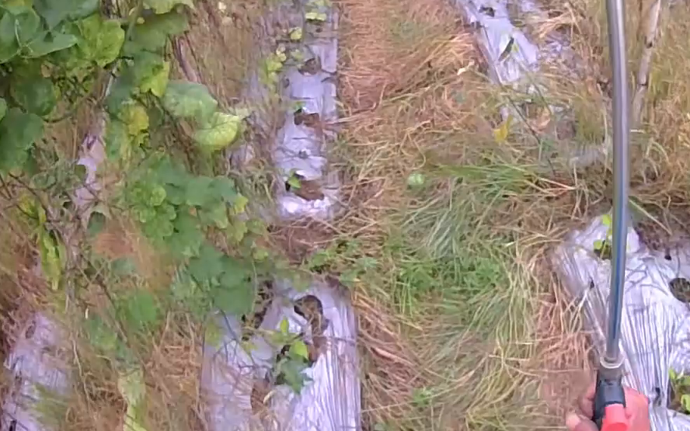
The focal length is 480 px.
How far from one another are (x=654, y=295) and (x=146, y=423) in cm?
145.3

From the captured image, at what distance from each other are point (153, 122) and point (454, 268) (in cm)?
110.0

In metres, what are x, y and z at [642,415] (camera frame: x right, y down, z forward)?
(0.259, 0.186, 0.342)

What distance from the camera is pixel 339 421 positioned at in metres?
1.396

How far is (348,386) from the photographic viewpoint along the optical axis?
57.71 inches

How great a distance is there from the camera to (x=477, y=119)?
6.276ft

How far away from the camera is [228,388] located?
1.273 meters

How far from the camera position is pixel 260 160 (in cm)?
182.2

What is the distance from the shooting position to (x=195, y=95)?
3.580ft

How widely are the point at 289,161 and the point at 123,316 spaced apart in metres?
1.229

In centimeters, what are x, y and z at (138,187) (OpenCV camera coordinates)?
(-45.9, -6.1, 97.9)

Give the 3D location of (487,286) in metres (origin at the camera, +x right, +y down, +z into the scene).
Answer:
(0.478, 0.243, 1.553)

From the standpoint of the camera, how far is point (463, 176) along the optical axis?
1796mm

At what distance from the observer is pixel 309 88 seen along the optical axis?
255.0 cm

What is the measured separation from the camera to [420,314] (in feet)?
5.229
